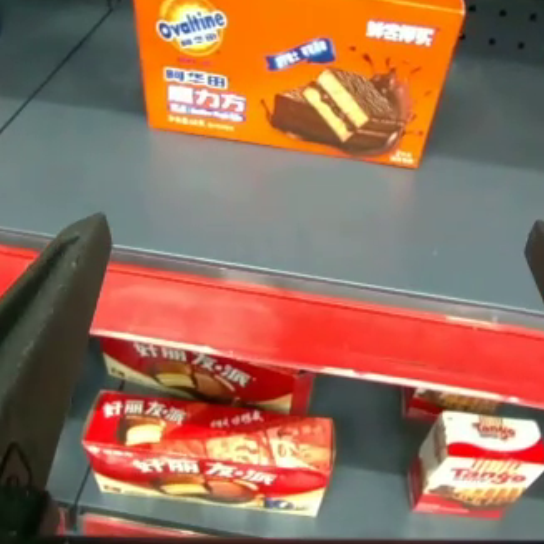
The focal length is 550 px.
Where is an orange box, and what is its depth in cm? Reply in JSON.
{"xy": [295, 50], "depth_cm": 29.8}
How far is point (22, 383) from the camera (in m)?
0.081
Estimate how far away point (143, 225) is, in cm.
29.1
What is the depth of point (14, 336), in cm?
8.6
